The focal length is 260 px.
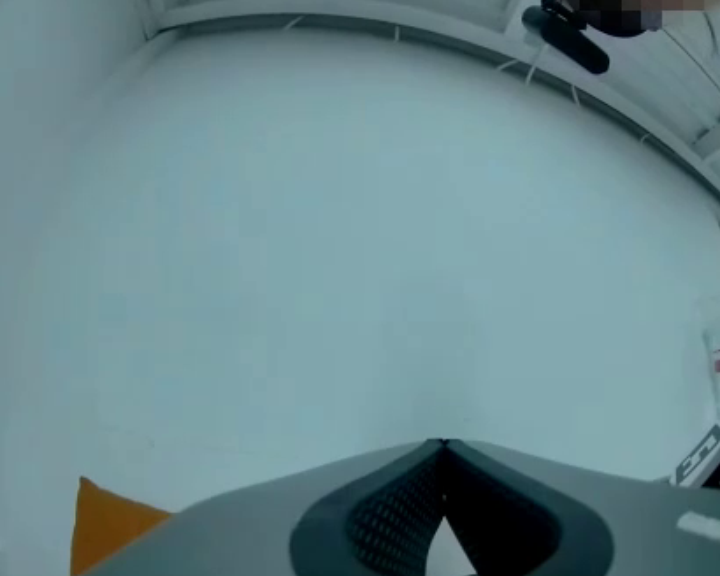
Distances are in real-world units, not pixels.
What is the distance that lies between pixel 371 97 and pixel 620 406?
1304mm

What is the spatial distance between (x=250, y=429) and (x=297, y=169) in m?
0.630

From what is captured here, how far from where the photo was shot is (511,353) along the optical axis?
52.5 cm

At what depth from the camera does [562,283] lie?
60.2 cm

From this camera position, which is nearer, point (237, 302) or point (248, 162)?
point (237, 302)

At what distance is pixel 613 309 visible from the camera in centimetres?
56.8

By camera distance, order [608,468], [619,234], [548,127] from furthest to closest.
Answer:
1. [548,127]
2. [619,234]
3. [608,468]

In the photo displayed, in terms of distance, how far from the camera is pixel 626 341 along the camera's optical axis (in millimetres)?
525

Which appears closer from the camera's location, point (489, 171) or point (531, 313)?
point (531, 313)

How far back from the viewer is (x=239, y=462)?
1.449 feet

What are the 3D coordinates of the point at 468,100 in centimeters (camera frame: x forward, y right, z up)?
(93.8, 39.7, 79.9)

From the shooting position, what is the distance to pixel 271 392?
496 millimetres

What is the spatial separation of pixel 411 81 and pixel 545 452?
137.0cm

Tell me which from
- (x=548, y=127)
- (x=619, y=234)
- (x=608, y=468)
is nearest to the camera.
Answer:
(x=608, y=468)

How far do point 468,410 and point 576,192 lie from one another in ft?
2.994

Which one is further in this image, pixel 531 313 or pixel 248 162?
pixel 248 162

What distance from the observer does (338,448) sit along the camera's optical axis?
0.453 metres

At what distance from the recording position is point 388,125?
822 mm

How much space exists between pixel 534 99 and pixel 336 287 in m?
1.408

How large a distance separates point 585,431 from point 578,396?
0.310ft

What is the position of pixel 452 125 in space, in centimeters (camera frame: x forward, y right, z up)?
(85.0, 29.7, 59.6)

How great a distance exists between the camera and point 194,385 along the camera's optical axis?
0.497 metres

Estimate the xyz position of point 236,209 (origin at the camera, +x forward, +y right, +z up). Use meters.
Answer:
(0.661, -0.310, 0.193)
